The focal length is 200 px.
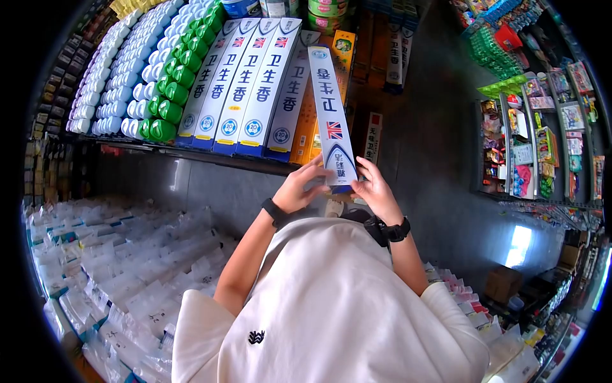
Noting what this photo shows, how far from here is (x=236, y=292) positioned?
302 millimetres

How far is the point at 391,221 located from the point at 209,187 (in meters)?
1.422

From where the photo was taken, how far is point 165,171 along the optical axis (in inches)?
54.65

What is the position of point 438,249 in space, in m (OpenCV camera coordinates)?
(1.072, 0.505, 1.496)

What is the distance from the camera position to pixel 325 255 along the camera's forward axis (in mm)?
304

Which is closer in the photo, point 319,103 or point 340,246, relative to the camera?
point 340,246

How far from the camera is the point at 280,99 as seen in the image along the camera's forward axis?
1.723 feet

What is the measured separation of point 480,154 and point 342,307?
6.118 ft

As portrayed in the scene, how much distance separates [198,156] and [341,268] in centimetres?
72.7

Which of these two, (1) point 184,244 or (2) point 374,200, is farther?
(1) point 184,244

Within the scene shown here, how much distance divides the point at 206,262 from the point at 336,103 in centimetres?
90.7

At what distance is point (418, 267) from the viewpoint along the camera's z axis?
353 millimetres

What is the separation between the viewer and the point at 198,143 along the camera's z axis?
46.0 centimetres

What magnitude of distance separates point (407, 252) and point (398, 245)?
0.024m

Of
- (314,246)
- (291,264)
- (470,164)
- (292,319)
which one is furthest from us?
(470,164)

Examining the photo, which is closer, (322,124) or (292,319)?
(292,319)

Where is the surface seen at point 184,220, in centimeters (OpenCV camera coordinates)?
(-88.5, 17.4, 104.4)

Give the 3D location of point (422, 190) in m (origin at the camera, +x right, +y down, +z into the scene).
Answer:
(0.855, -0.024, 1.483)

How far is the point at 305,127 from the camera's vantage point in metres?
0.562

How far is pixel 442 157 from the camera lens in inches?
58.77

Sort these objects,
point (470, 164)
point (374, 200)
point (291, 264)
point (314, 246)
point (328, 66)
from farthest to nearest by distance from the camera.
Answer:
point (470, 164) > point (328, 66) > point (374, 200) > point (314, 246) > point (291, 264)

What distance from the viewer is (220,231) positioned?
131.6cm

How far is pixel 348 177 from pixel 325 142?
89mm
